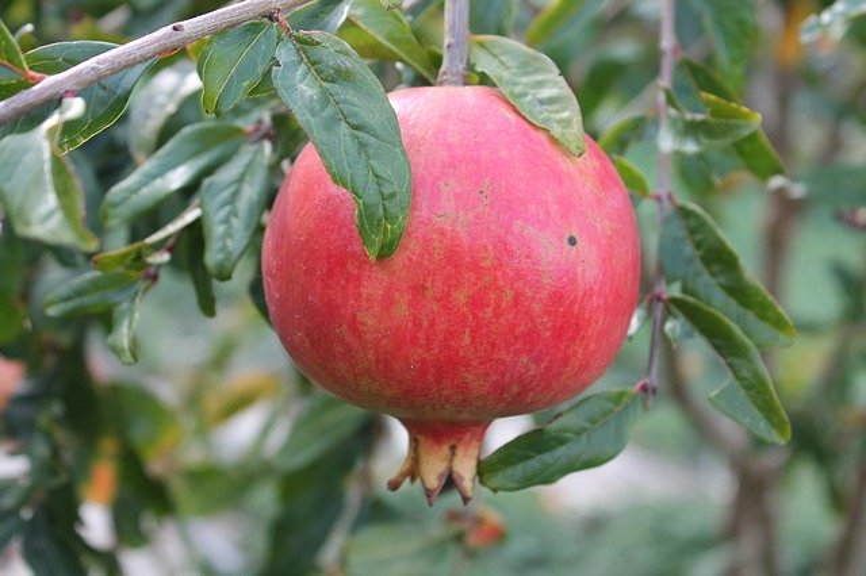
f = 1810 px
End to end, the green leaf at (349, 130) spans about 5.7 cm.
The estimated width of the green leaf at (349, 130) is 2.0 cm.
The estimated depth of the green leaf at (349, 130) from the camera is 44.4 cm.
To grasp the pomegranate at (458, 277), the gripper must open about 9.2 cm.
